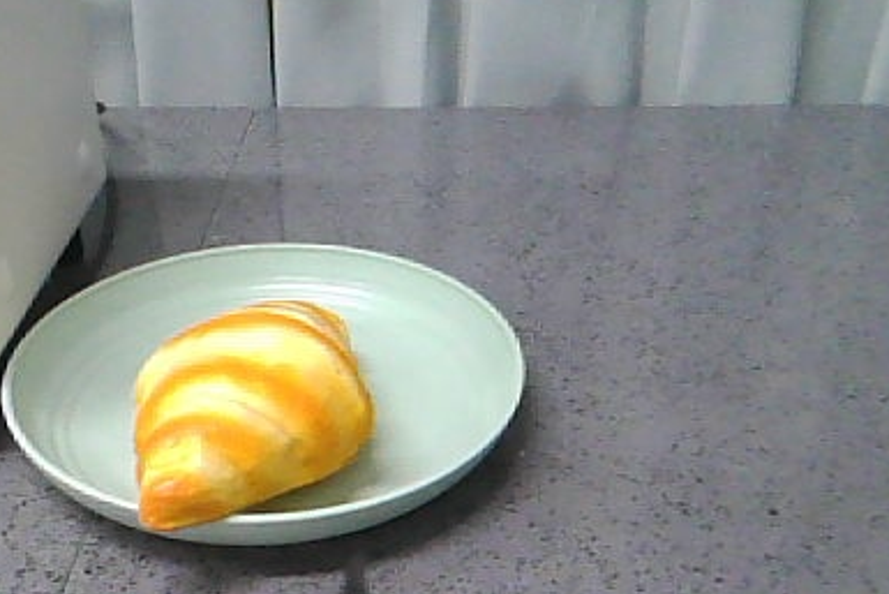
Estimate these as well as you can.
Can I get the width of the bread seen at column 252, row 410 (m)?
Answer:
About 0.080 m across.
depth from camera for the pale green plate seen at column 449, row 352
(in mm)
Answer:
461 mm.
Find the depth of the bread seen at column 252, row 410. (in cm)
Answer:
It's about 35.7 cm away.
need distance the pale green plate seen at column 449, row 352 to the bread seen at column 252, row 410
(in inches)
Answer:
Straight line: 5.1 in.
